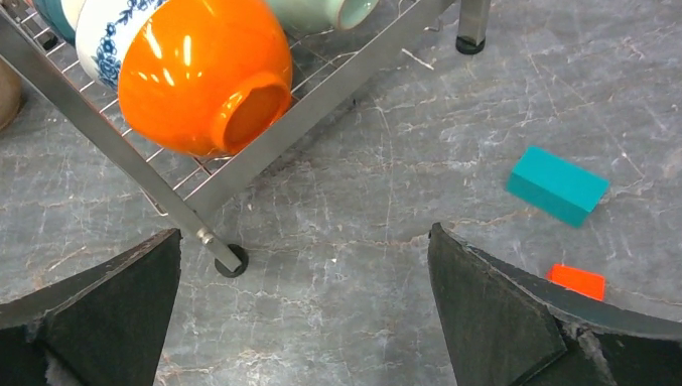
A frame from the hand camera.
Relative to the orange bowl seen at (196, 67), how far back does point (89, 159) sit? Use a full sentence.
The camera's distance to point (89, 159) is greater than its distance to the orange bowl seen at (196, 67) by 0.156 meters.
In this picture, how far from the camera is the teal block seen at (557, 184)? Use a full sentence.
The picture puts the teal block seen at (557, 184) at a depth of 0.274 meters.
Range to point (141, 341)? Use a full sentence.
The picture puts point (141, 341) at a depth of 0.109 meters.
